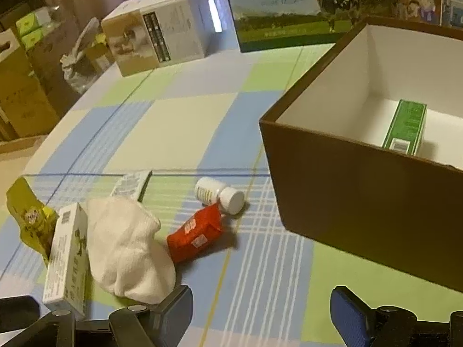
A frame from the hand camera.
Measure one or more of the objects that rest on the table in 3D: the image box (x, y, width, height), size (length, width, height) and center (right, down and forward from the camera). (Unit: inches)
- white cloth: [87, 196, 89, 108], [3.2, 2.7, 2.7], [-3.6, 2.8, 11.3] in
- red snack packet: [167, 203, 56, 60], [2.2, 1.1, 1.2], [-1.3, 2.3, 12.2] in

